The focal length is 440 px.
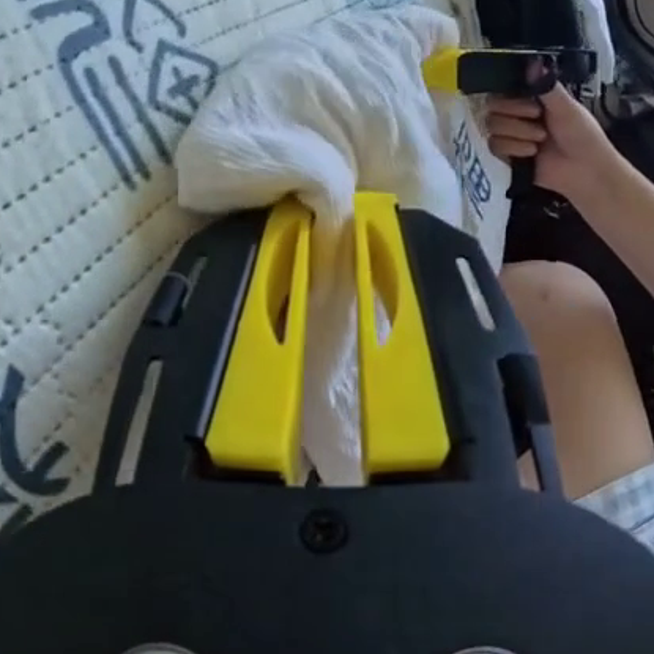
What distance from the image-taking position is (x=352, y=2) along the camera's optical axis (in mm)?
227

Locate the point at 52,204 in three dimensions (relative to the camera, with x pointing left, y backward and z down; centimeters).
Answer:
(7.6, -10.5, -2.9)

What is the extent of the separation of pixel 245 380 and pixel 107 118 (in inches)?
3.74

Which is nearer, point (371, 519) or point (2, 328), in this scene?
point (371, 519)

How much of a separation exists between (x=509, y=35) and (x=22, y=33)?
1.710 feet

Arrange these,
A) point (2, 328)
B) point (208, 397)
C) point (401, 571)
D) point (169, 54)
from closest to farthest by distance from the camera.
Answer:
1. point (401, 571)
2. point (208, 397)
3. point (2, 328)
4. point (169, 54)

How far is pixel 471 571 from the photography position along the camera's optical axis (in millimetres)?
52

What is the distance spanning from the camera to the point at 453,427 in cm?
7.2

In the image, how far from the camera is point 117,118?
4.62 inches

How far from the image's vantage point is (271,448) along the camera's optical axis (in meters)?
0.070

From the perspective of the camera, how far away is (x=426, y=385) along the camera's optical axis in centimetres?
7.7

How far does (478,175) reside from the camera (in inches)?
16.58

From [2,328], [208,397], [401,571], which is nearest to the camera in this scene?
[401,571]

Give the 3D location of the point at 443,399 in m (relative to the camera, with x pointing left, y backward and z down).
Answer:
(-0.020, -0.075, 0.013)

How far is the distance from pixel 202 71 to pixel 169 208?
5.6 cm

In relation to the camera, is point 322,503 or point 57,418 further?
point 57,418

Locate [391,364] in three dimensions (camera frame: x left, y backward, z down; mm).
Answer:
(-11, -80, 7)

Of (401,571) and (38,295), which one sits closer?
(401,571)

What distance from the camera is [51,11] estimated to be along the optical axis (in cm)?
9.3

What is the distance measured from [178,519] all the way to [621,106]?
48.71 inches

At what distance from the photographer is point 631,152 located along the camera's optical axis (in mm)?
792

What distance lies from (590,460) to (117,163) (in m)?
0.403
